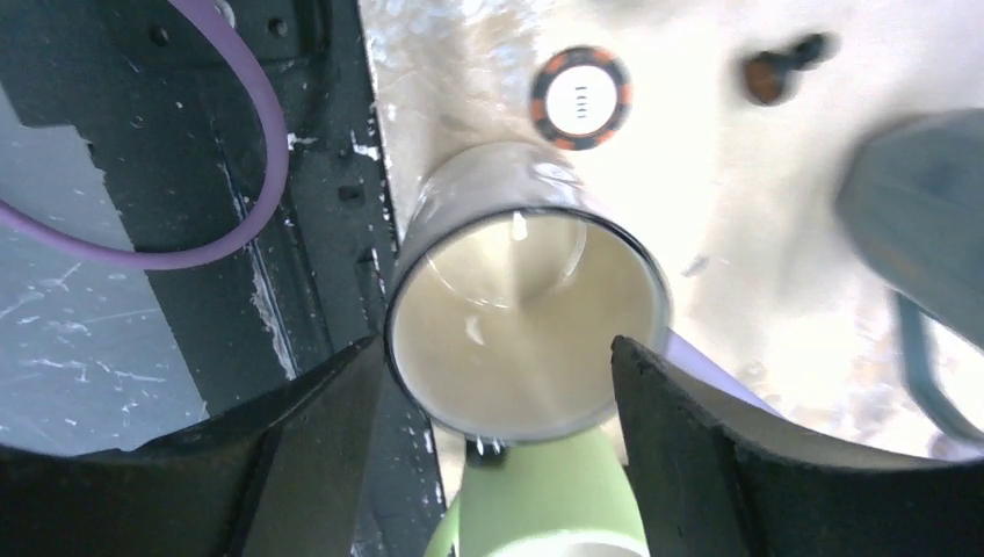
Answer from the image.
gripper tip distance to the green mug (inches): 3.0
